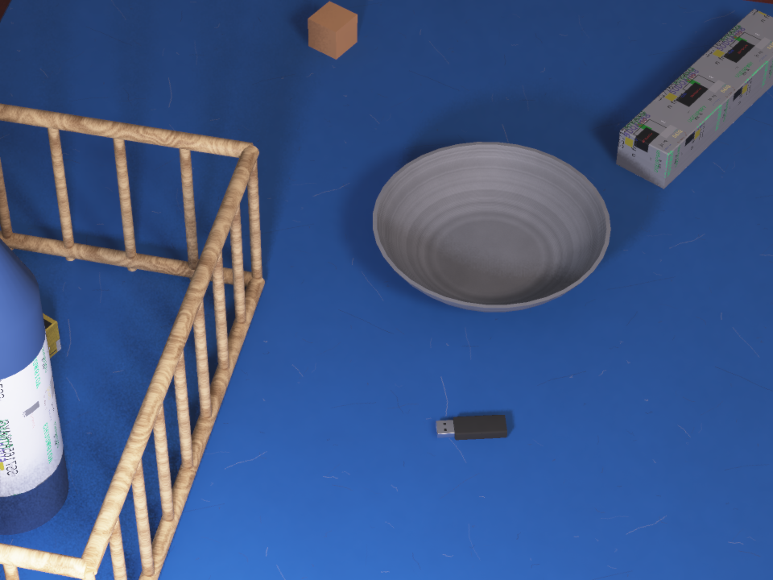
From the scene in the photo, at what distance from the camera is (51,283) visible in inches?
61.50

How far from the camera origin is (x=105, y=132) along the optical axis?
58.01 inches

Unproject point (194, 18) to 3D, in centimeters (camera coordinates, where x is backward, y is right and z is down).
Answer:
(-177.7, -16.0, -22.6)

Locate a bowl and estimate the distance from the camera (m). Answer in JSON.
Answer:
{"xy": [491, 225], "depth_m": 1.603}

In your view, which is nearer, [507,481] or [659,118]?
[507,481]

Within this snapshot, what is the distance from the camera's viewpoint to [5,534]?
1402 millimetres

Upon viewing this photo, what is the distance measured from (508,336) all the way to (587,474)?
13.6 cm

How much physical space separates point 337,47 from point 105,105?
19.4cm

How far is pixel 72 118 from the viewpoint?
4.846ft

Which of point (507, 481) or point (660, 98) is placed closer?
point (507, 481)

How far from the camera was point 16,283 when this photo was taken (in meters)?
1.27

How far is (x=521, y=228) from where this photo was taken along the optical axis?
1602 mm

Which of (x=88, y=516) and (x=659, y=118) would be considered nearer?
(x=88, y=516)

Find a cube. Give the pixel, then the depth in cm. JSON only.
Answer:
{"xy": [332, 30], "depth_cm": 172.3}

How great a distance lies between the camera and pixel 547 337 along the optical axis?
5.021 feet

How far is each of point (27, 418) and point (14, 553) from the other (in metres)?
0.14

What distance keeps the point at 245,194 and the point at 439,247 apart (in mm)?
159

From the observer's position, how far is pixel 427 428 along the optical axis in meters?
1.47

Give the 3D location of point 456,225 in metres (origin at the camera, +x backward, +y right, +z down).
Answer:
(-1.603, 0.052, -0.048)
